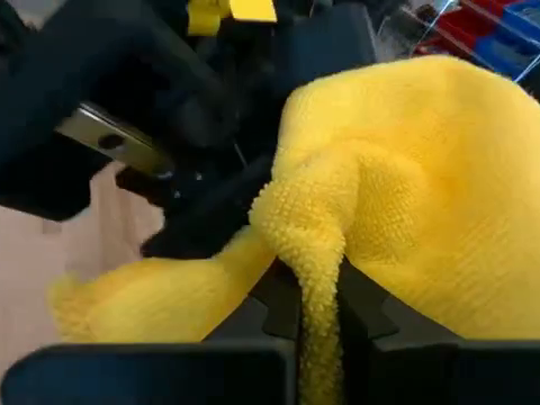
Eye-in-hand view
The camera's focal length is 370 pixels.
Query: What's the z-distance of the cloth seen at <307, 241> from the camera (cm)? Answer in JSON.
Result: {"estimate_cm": 8.7}
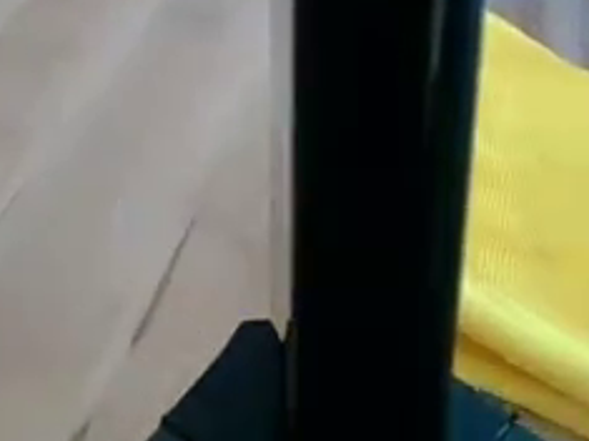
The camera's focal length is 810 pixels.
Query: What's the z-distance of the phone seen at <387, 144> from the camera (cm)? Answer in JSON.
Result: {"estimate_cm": 5.9}
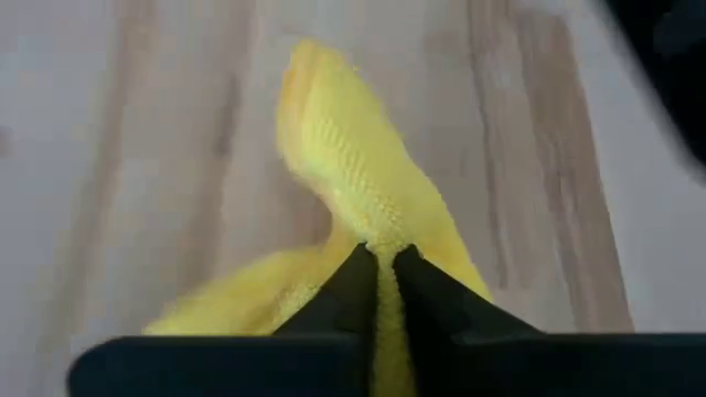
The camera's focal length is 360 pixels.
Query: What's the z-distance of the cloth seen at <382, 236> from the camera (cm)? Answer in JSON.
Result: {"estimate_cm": 10.2}
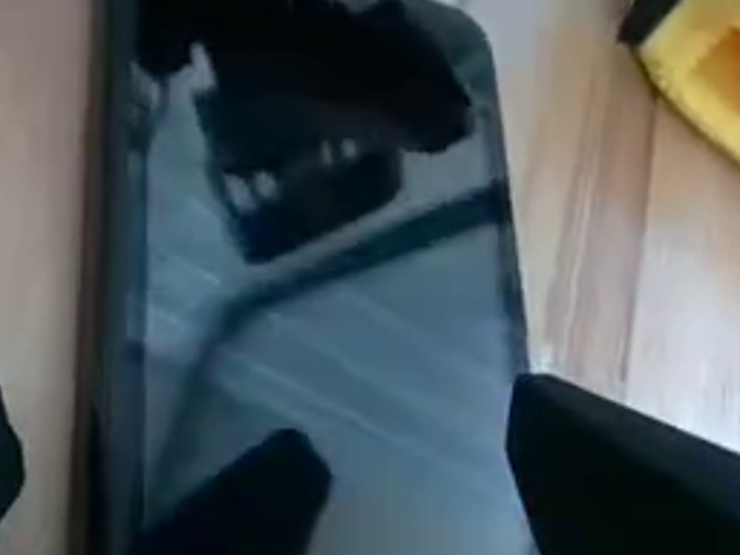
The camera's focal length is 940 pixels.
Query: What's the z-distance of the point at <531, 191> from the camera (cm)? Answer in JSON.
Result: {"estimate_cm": 16.7}
